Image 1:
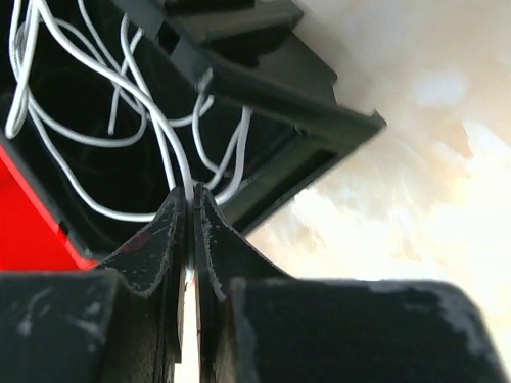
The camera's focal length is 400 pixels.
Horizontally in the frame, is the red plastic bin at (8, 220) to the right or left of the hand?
Left
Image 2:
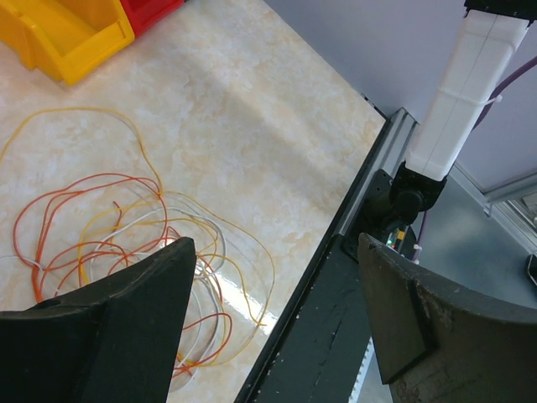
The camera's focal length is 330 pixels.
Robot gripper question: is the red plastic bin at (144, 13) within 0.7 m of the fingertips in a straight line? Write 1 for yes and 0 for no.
1
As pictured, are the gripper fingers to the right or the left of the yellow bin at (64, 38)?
Right
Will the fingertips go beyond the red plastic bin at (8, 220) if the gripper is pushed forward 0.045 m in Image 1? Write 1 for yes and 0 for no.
0
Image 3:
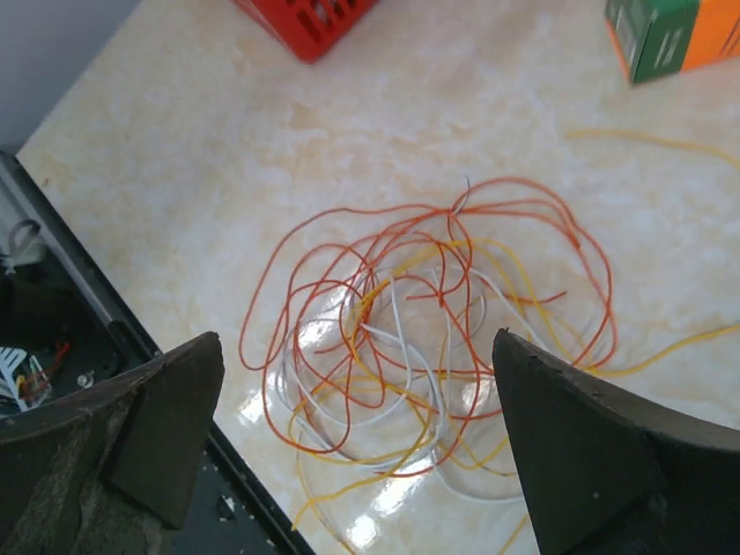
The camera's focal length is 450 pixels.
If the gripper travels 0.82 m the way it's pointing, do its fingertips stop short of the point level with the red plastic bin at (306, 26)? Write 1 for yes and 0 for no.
0
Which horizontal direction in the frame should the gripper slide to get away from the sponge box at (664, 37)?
Left
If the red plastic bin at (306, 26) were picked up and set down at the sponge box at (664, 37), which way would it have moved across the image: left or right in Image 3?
Right
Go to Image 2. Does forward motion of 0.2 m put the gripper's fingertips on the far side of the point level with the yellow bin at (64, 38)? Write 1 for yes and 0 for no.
0
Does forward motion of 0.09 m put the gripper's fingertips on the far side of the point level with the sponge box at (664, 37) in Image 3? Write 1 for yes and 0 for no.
0
